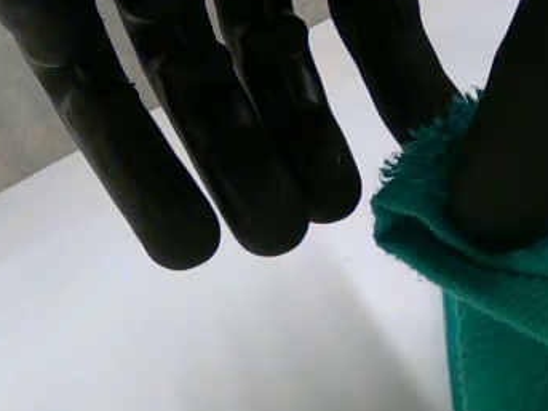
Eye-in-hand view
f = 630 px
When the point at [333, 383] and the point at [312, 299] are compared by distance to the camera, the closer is the point at [333, 383].
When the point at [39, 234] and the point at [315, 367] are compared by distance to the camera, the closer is the point at [315, 367].
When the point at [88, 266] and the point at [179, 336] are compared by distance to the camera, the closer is the point at [179, 336].
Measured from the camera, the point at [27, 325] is 0.410 m away.
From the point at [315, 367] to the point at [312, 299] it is 0.044 m.
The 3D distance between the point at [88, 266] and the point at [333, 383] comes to 0.238 m.
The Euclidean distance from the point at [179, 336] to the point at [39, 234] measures 0.242 m.
